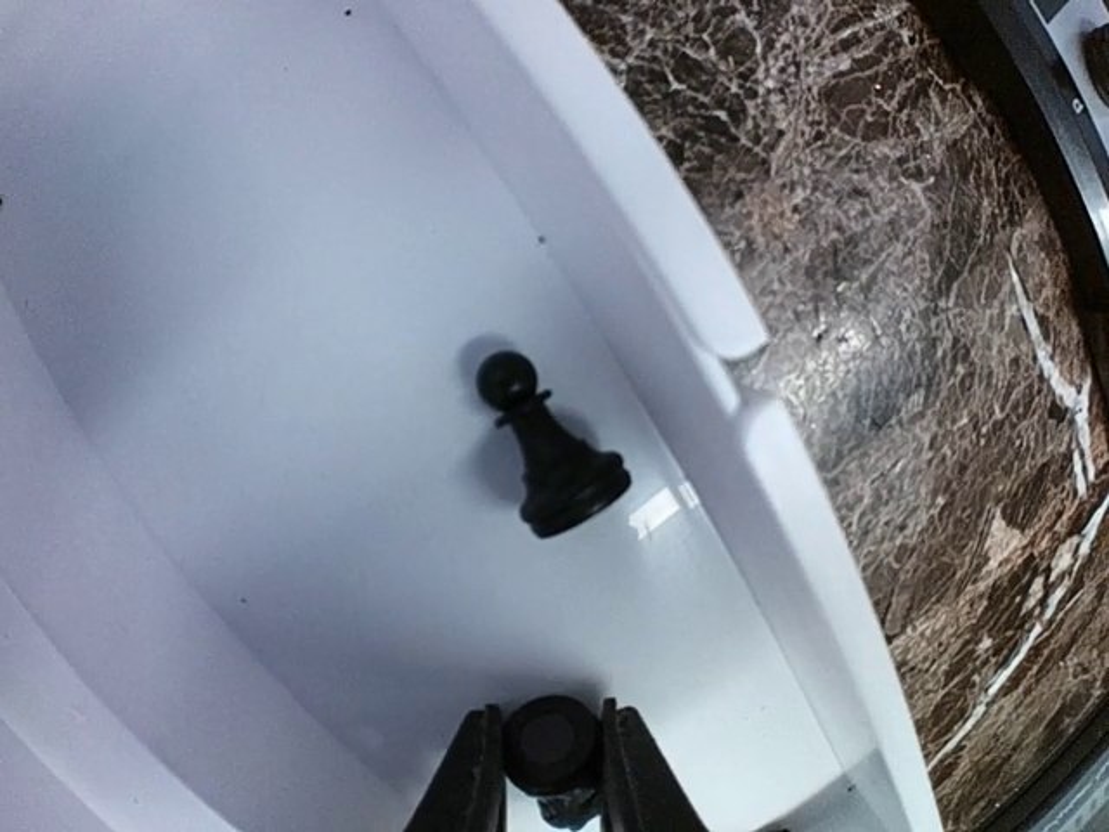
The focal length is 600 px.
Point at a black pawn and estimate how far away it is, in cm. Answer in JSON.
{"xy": [572, 481], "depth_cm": 7.8}
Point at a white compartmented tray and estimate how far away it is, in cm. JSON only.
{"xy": [283, 212], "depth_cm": 7.5}
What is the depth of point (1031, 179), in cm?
8.9
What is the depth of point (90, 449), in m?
0.077
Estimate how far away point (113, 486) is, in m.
0.079
